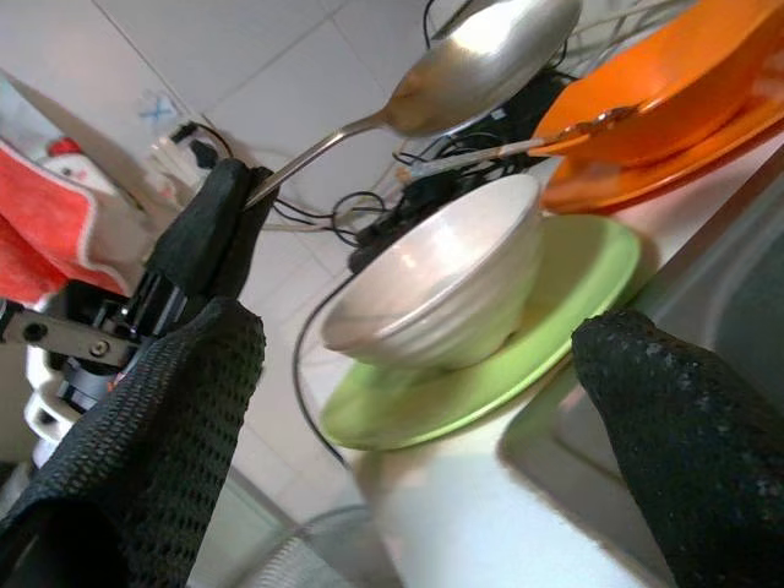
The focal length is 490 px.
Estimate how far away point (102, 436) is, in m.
0.06
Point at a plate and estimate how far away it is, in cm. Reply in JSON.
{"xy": [382, 407], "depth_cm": 32.6}
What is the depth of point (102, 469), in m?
0.06
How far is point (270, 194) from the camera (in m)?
0.21
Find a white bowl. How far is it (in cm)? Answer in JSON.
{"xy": [439, 300], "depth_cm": 21.5}
